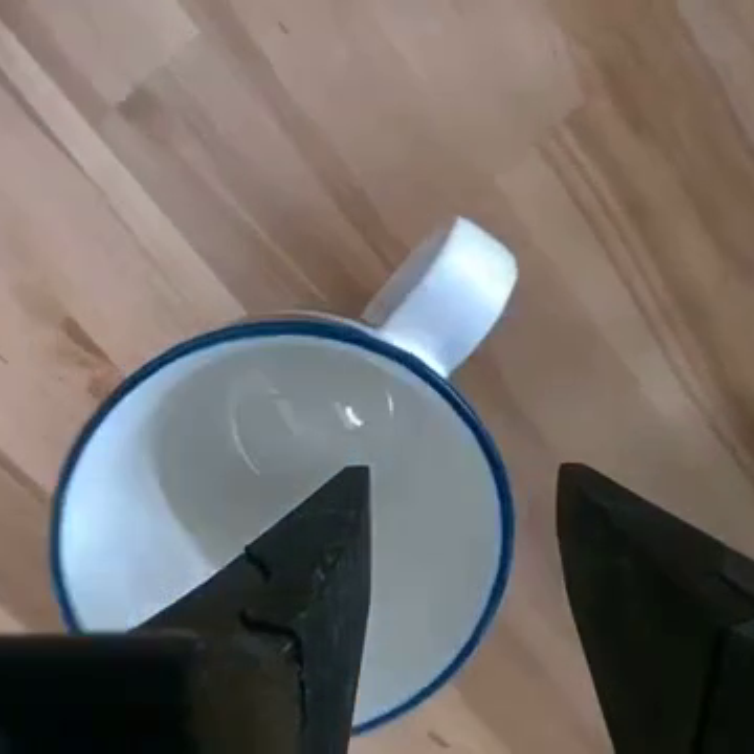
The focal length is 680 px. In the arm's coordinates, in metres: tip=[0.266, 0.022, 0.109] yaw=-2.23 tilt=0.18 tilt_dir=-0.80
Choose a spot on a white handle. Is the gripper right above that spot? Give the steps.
White handle: at (432, 313)
Going straight down, the gripper lands at: (429, 371)
Offset right in the image: about -0.005 m
Offset up in the image: about 0.028 m
Image right, in the arm's axes = (cos(yaw), sin(yaw)) = (cos(-2.23), sin(-2.23)) = (-0.612, -0.790)
Image up, in the arm's axes = (-sin(yaw), cos(yaw)) = (0.790, -0.612)
Move = offset right * image right + offset up * image up = -0.005 * (-0.612, -0.790) + 0.028 * (0.790, -0.612) = (0.025, -0.013) m
Goal = tip + move = (0.266, 0.022) + (0.025, -0.013) = (0.291, 0.009) m
Length of the move = sqrt(0.025^2 + (-0.013)^2) = 0.028 m
Lined up (within 0.02 m)? 0.028 >= 0.02, so no
